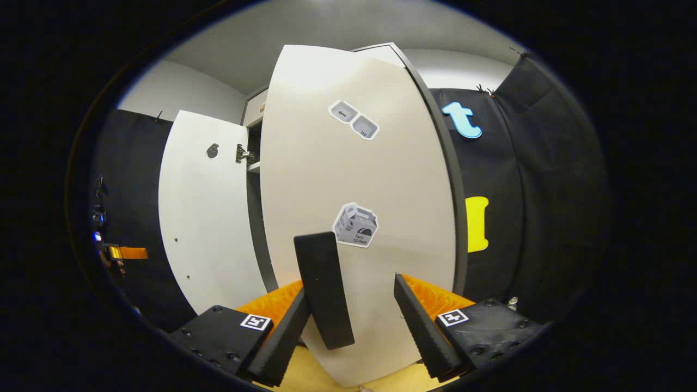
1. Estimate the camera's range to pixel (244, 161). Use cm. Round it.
43
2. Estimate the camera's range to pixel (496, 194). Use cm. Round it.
63
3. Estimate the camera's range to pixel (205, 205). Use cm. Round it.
31
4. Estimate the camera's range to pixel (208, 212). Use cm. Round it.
31
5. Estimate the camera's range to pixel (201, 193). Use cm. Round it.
30
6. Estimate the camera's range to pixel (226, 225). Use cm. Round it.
36
